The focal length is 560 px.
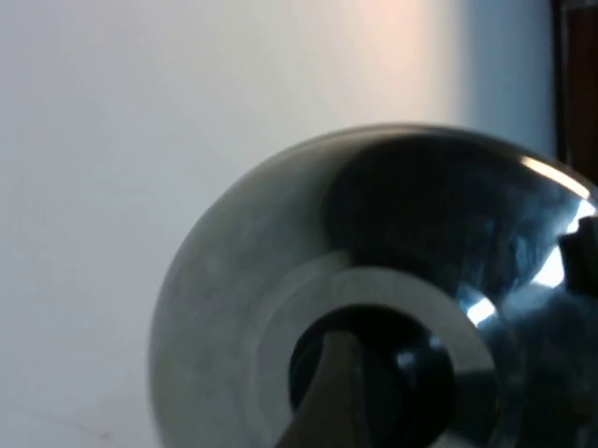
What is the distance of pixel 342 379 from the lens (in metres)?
0.090

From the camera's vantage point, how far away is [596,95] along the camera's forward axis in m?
0.972

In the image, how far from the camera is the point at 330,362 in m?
0.097

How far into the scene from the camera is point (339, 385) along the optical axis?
0.289 feet
